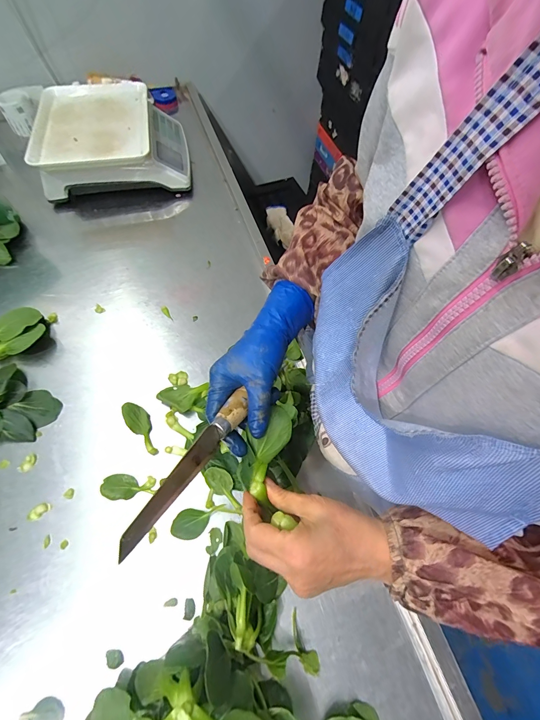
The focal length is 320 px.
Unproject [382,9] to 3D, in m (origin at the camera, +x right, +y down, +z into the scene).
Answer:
(0.246, -0.768, 0.692)

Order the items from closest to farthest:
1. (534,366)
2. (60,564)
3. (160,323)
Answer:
(534,366), (60,564), (160,323)

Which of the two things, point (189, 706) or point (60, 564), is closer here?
point (189, 706)

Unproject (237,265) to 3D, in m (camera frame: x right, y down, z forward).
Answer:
(-0.059, -0.174, 0.580)

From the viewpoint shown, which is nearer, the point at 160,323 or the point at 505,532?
the point at 505,532

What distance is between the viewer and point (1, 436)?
40.8 centimetres

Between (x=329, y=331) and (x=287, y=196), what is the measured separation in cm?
95.3

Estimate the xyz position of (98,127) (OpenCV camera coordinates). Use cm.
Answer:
(-32.3, -43.9, 59.7)

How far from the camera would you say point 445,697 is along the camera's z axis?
0.314 m

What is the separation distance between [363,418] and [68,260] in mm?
600

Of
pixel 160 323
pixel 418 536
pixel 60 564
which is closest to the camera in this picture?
pixel 418 536

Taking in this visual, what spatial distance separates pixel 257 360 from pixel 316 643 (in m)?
0.301

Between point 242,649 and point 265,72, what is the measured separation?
4.118ft

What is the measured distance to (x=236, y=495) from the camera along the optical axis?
396 mm

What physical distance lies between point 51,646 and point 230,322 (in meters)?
0.431

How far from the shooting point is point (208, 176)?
732 millimetres

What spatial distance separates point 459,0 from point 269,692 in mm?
541

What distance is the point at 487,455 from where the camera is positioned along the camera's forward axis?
169 millimetres

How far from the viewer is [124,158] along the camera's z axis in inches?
21.93

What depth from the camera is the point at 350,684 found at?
31.5cm

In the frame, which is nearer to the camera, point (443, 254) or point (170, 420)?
point (443, 254)

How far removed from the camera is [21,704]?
11.87 inches

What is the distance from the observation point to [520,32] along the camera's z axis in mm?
131
